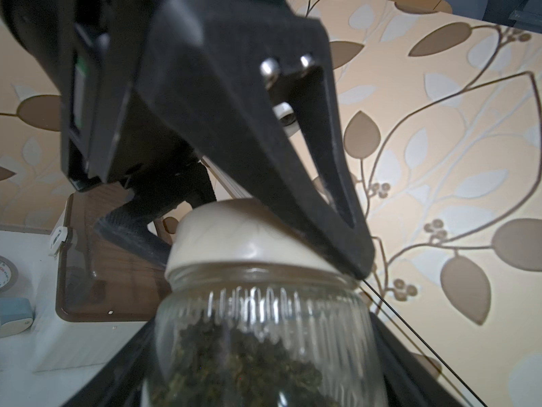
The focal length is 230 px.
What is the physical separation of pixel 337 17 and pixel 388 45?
0.561 ft

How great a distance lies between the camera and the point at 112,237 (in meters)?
0.12

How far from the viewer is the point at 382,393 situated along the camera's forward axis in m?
0.07

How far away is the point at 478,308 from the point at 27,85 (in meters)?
0.90

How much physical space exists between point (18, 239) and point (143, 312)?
391mm

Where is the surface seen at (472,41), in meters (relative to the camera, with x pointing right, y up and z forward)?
(0.373, 0.282, 0.442)

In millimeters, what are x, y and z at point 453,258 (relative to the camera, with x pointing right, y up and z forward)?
(284, -80, 376)

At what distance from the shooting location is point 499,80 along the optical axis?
1.339 ft

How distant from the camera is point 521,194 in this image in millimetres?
361

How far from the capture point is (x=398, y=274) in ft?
1.31

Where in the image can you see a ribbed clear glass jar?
[262, 328]

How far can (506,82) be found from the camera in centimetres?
40.3

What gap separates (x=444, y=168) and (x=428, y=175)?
26 millimetres

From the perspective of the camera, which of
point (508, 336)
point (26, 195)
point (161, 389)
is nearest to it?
point (161, 389)

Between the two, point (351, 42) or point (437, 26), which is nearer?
point (437, 26)

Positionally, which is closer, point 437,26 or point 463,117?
point 463,117

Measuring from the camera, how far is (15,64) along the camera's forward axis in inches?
16.37

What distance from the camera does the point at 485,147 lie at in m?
0.39
